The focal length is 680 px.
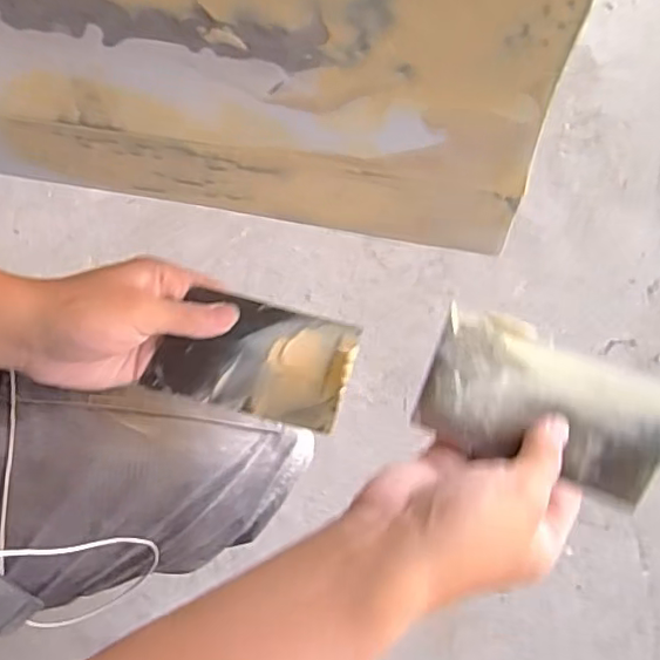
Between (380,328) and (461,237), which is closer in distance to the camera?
(461,237)

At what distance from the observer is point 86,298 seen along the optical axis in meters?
0.371

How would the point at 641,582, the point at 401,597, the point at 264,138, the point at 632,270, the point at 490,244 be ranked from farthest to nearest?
the point at 632,270, the point at 641,582, the point at 490,244, the point at 264,138, the point at 401,597

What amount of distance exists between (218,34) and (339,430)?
0.498 meters

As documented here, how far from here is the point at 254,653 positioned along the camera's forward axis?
27.3cm

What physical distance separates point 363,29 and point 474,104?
0.238 feet

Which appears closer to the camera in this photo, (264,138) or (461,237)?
(264,138)

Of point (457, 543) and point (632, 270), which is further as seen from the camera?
point (632, 270)

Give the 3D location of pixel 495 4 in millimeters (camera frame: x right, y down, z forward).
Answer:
(67, -134, 292)

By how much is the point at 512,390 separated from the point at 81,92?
11.82 inches

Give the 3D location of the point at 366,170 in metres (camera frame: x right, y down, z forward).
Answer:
(0.020, -0.092, 0.401)

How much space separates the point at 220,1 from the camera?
1.034 feet

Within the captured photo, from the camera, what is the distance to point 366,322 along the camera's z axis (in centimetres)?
80.8

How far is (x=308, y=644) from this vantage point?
272 mm

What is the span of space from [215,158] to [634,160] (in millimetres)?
692

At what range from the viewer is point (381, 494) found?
31.6 centimetres

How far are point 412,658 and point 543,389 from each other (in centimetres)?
41.5

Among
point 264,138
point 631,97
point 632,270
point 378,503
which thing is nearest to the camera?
point 378,503

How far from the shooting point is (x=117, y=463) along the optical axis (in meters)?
0.441

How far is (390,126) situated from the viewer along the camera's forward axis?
37.7 centimetres

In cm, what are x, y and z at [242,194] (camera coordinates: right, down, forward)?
(-6.1, -9.3, 46.7)

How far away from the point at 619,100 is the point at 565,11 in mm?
755

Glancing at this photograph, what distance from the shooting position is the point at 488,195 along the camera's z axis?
0.400 m
